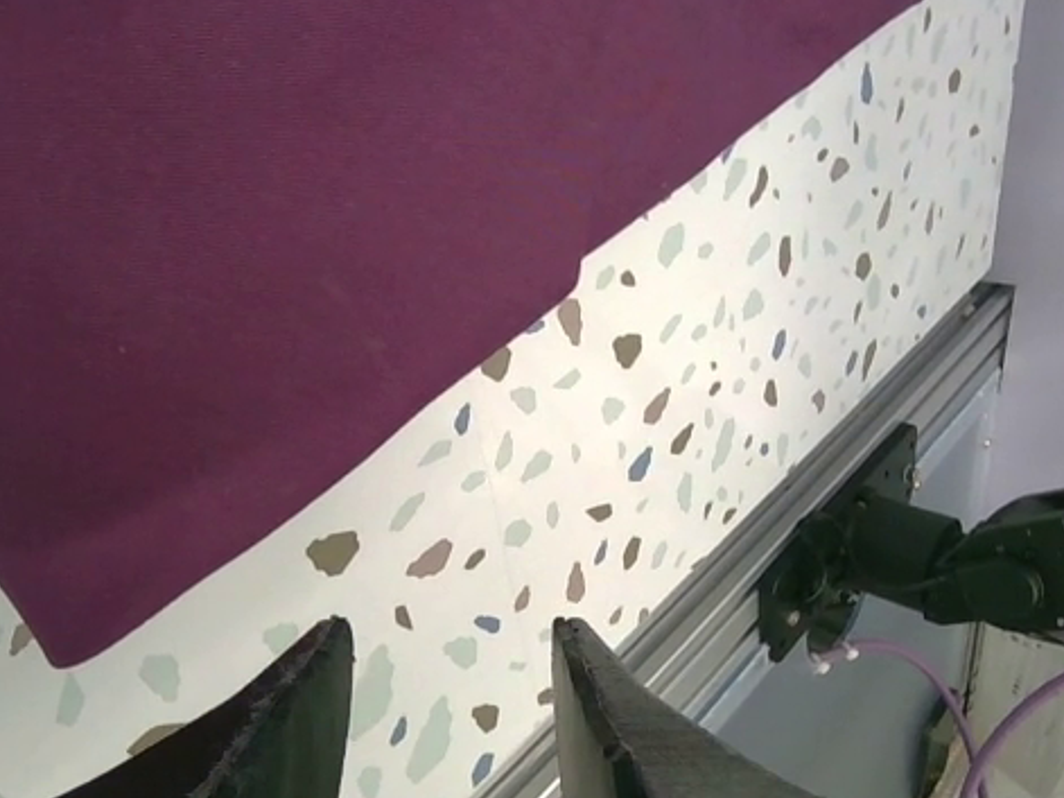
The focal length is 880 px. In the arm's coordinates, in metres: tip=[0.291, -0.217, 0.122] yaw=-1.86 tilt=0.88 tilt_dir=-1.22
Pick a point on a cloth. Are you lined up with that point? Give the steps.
Cloth: pixel (143, 215)
Where the gripper would land if lowered vertically: (250, 514)
Offset right in the image ≈ -0.010 m
Offset up in the image ≈ 0.063 m
Image right, in the arm's axes = (cos(yaw), sin(yaw)) = (cos(-1.86), sin(-1.86)) = (-0.285, -0.958)
Image up, in the arm's axes = (-sin(yaw), cos(yaw)) = (0.958, -0.285)
Move = offset right × image right + offset up × image up = -0.010 × (-0.285, -0.958) + 0.063 × (0.958, -0.285) = (0.063, -0.008) m
Goal = tip + move = (0.291, -0.217) + (0.063, -0.008) = (0.354, -0.225) m
Length of the move = √(0.063² + (-0.008)²) = 0.064 m
Lined up (within 0.02 m)? 0.064 ≥ 0.02, so no
